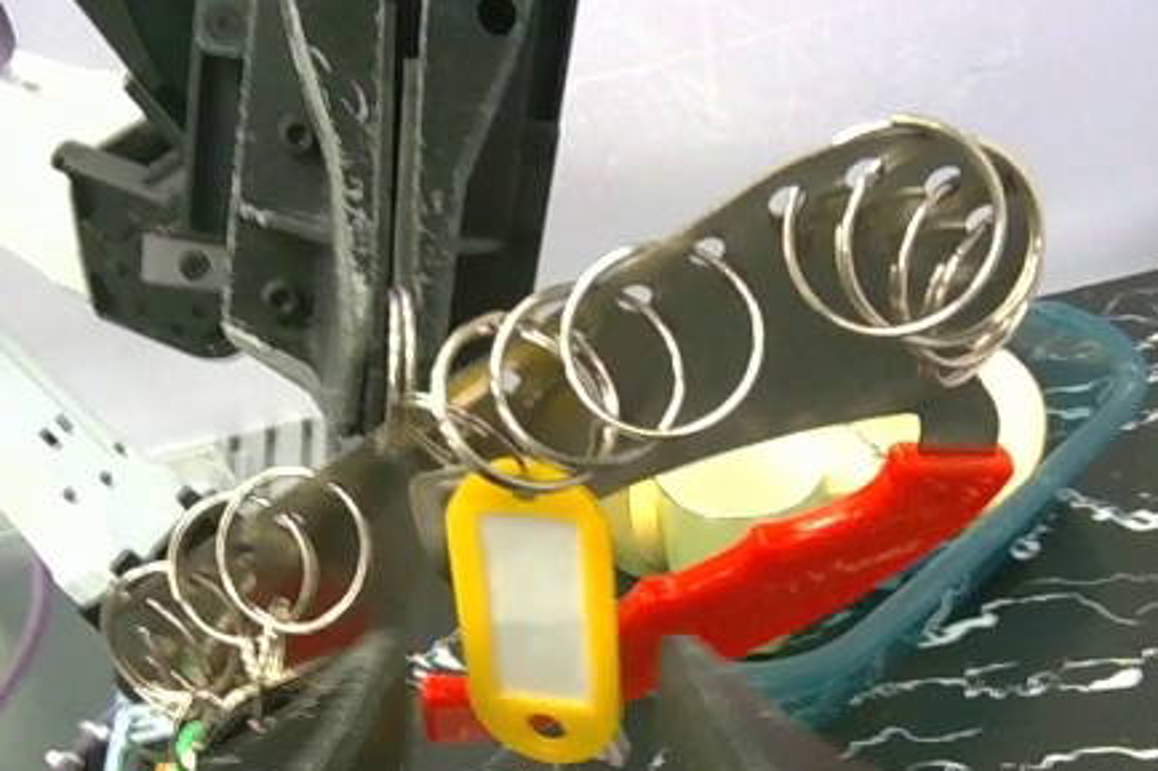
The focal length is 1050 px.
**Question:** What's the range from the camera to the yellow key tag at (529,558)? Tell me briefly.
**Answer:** The distance from the camera to the yellow key tag at (529,558) is 13.3 cm.

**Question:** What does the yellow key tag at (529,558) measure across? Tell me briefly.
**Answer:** To grasp the yellow key tag at (529,558), the gripper must open about 2.1 cm.

